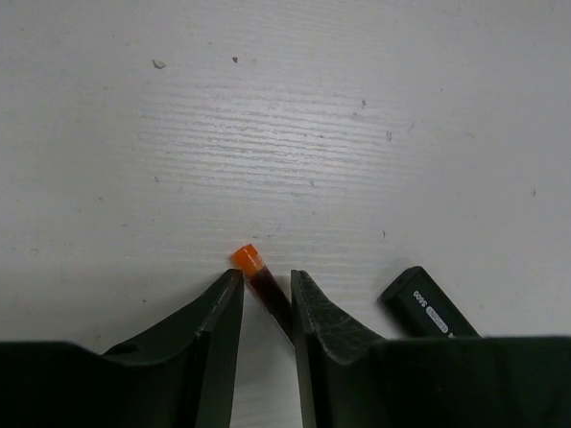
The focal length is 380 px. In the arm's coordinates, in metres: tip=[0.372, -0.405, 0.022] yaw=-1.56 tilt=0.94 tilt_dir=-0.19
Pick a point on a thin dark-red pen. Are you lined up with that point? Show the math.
Thin dark-red pen: pixel (270, 300)
Going straight down, the gripper lands at: (263, 276)
Gap right in the picture ≈ 0.002 m
Gap up in the picture ≈ -0.010 m
Picture right, in the arm's axes = (cos(yaw), sin(yaw)) = (cos(-1.56), sin(-1.56)) = (0.011, -1.000)
Picture up, in the arm's axes = (-sin(yaw), cos(yaw)) = (1.000, 0.011)
Move = gap right × picture right + gap up × picture up = 0.002 × (0.011, -1.000) + (-0.010) × (1.000, 0.011) = (-0.010, -0.002) m
Goal = tip + move = (0.372, -0.405) + (-0.010, -0.002) = (0.362, -0.407) m
Length of the move = √((-0.010)² + (-0.002)²) = 0.010 m
Lined up (within 0.02 m)? 0.010 < 0.02, so yes
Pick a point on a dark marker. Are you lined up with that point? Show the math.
Dark marker: pixel (430, 305)
Going straight down, the gripper lands at: (263, 276)
Gap right in the picture ≈ 0.071 m
Gap up in the picture ≈ -0.014 m
Picture right, in the arm's axes = (cos(yaw), sin(yaw)) = (cos(-1.56), sin(-1.56)) = (0.011, -1.000)
Picture up, in the arm's axes = (-sin(yaw), cos(yaw)) = (1.000, 0.011)
Move = gap right × picture right + gap up × picture up = 0.071 × (0.011, -1.000) + (-0.014) × (1.000, 0.011) = (-0.013, -0.071) m
Goal = tip + move = (0.372, -0.405) + (-0.013, -0.071) = (0.359, -0.476) m
Length of the move = √((-0.013)² + (-0.071)²) = 0.072 m
Lined up (within 0.02 m)? 0.072 ≥ 0.02, so no
